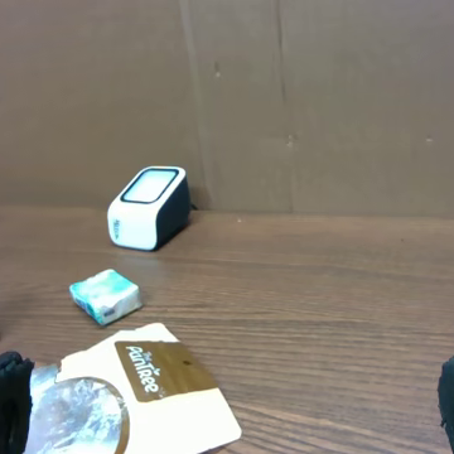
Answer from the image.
At a constant speed, which of the pale green packet @ (104, 294) or the cream snack packet @ (131, 401) would the camera reach sooner if heading straight for it?
=> The cream snack packet
If this image were a map with north pointing down, which of the cream snack packet @ (131, 401) or the pale green packet @ (104, 294) would lie further north?
=> The cream snack packet
If the cream snack packet @ (131, 401) were dragged vertically to the bottom of the photo, would the bottom-left quarter contain it?
=> Yes
Using a camera frame where z increases straight out from the lens, is the z value of the cream snack packet @ (131, 401) smaller than that of the pale green packet @ (104, 294)?
=> Yes
